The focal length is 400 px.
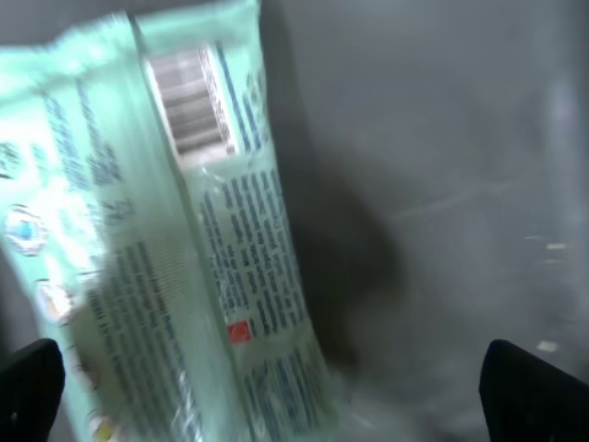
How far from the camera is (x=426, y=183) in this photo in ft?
0.410

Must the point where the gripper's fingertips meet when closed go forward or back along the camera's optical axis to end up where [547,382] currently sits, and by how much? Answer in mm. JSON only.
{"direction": "back", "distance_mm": 21}

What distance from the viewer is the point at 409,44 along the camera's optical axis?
0.386 feet

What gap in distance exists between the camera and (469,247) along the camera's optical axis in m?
0.130

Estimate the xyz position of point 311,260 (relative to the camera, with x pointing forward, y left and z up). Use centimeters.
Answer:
(12.3, -0.5, -1.2)

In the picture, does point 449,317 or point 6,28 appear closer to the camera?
point 6,28

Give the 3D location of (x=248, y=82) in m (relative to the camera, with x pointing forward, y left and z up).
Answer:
(0.103, 0.012, 0.036)

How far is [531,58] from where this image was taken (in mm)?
124

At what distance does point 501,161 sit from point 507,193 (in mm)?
10

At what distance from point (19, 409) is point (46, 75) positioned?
76 mm

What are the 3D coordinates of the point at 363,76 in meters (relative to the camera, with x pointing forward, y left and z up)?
(0.117, -0.020, 0.042)

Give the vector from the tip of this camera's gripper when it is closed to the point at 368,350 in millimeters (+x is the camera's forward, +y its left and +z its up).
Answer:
(35, -32, -8)

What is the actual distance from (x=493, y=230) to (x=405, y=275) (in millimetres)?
32

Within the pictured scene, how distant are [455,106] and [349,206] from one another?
1.73 inches

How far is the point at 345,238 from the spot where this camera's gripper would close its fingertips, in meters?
0.047

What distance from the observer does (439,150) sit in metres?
0.124

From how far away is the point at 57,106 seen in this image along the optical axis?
0.307 ft

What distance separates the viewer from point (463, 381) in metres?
0.136

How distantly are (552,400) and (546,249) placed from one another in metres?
0.078

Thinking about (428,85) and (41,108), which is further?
(428,85)

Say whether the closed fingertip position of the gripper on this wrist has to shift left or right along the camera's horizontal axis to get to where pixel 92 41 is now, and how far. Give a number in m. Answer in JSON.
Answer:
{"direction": "left", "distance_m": 0.042}

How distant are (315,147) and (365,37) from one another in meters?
0.034

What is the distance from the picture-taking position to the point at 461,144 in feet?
0.410

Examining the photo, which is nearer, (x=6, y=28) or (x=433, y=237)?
(x=6, y=28)

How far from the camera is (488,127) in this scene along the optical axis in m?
0.126
